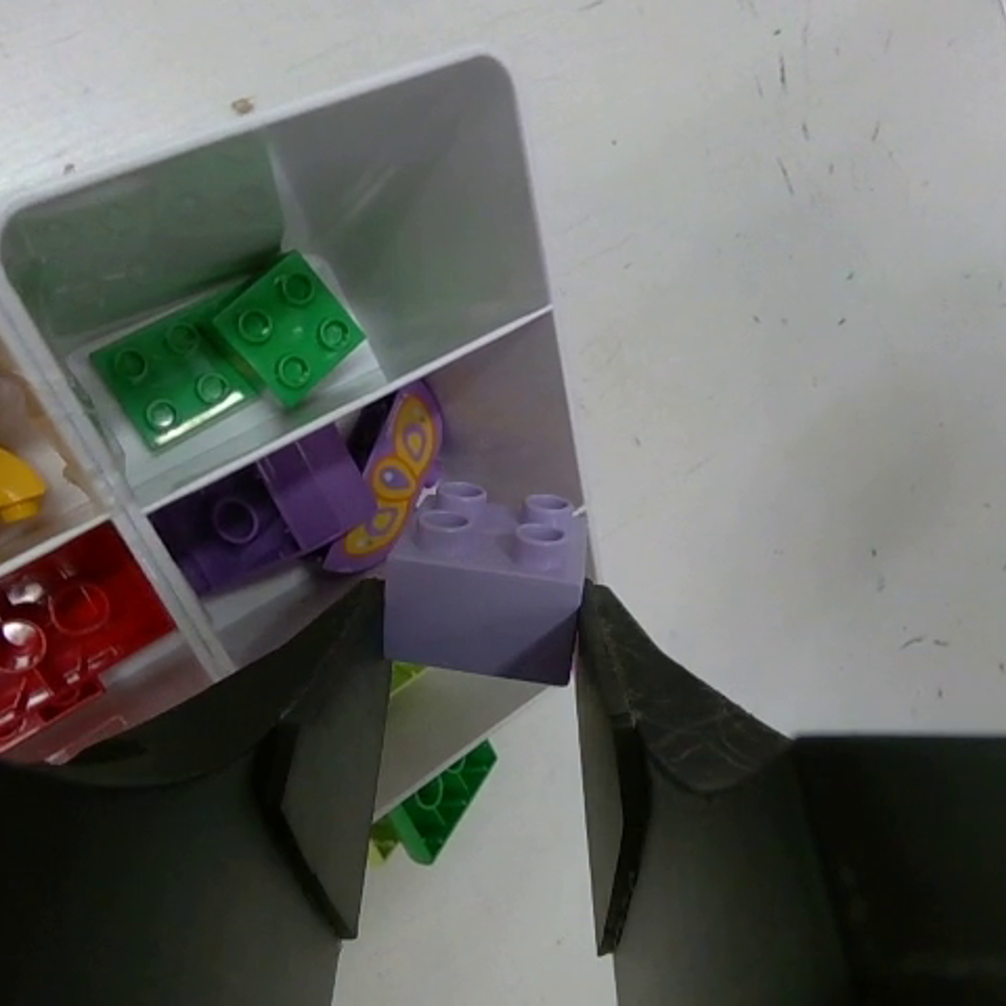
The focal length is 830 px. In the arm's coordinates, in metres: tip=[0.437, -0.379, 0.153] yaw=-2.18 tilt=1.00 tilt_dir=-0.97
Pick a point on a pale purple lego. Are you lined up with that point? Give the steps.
Pale purple lego: pixel (485, 583)
Where the gripper would land if it went straight down: (482, 603)
Error right in the picture ~ -0.008 m
Error up in the picture ~ 0.004 m
Picture right, in the arm's axes = (cos(yaw), sin(yaw)) = (cos(-2.18), sin(-2.18)) = (-0.572, -0.820)
Picture up, in the arm's axes = (-sin(yaw), cos(yaw)) = (0.820, -0.572)
Move = error right * picture right + error up * picture up = -0.008 * (-0.572, -0.820) + 0.004 * (0.820, -0.572) = (0.008, 0.004) m
Target = tip + move = (0.437, -0.379) + (0.008, 0.004) = (0.445, -0.375) m
Distance to move = sqrt(0.008**2 + 0.004**2) = 0.009 m
Lined up (within 0.02 m)? 0.009 < 0.02, so yes
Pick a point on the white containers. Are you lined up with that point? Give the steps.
White containers: pixel (525, 346)
Where the gripper would land if it went straight down: (482, 603)
Error right in the picture ~ 0.027 m
Error up in the picture ~ 0.056 m
Picture right, in the arm's axes = (cos(yaw), sin(yaw)) = (cos(-2.18), sin(-2.18)) = (-0.572, -0.820)
Picture up, in the arm's axes = (-sin(yaw), cos(yaw)) = (0.820, -0.572)
Move = error right * picture right + error up * picture up = 0.027 * (-0.572, -0.820) + 0.056 * (0.820, -0.572) = (0.030, -0.054) m
Target = tip + move = (0.437, -0.379) + (0.030, -0.054) = (0.467, -0.433) m
Distance to move = sqrt(0.030**2 + (-0.054)**2) = 0.062 m
Lined up (within 0.02 m)? 0.062 >= 0.02, so no
